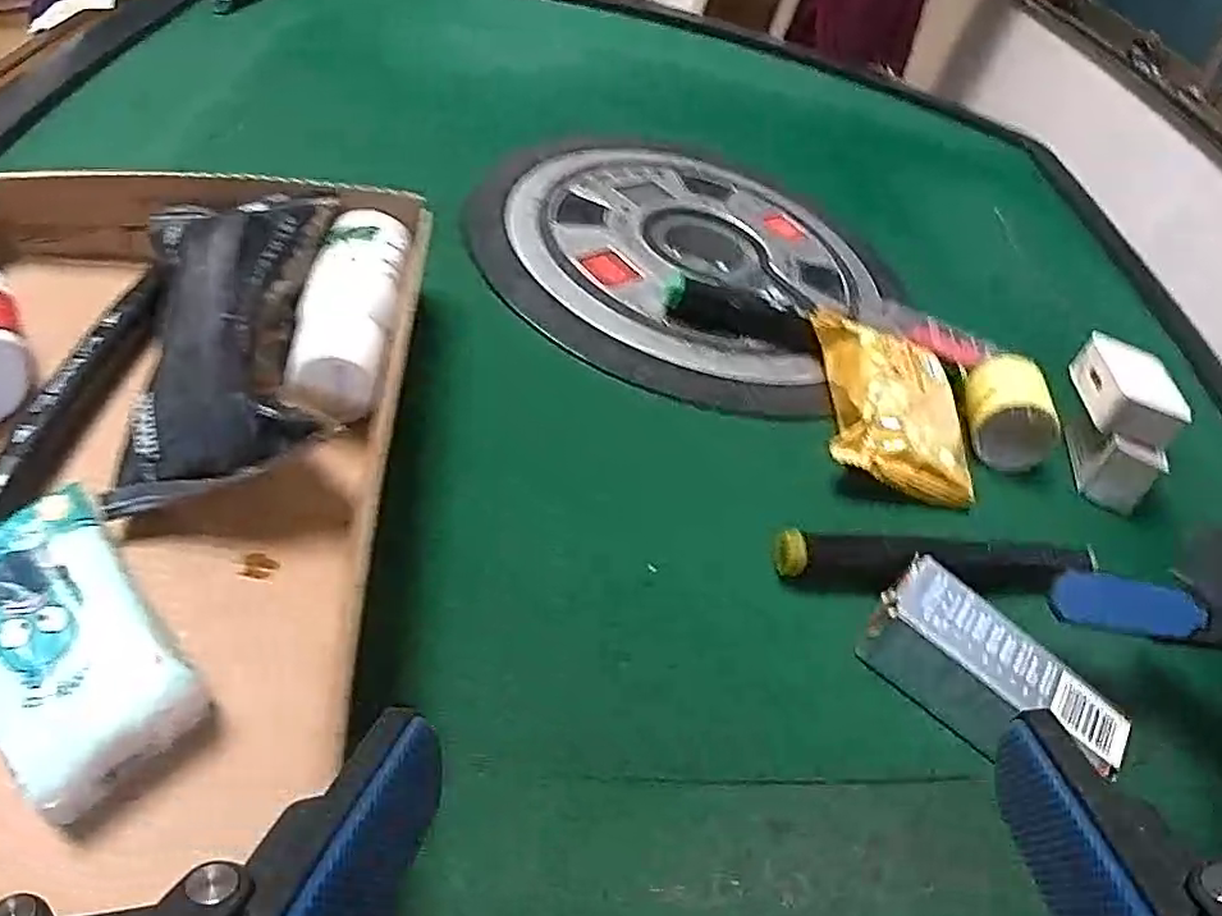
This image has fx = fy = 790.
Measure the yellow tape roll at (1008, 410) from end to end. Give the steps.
Real size ≈ 5.4 cm
Opposite edges: (990, 356), (1029, 471)
Size in pixels = sqrt((1029 - 990)^2 + (471 - 356)^2) = 121 px
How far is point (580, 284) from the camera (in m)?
0.319
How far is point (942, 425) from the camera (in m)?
0.305
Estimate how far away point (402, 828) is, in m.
0.093
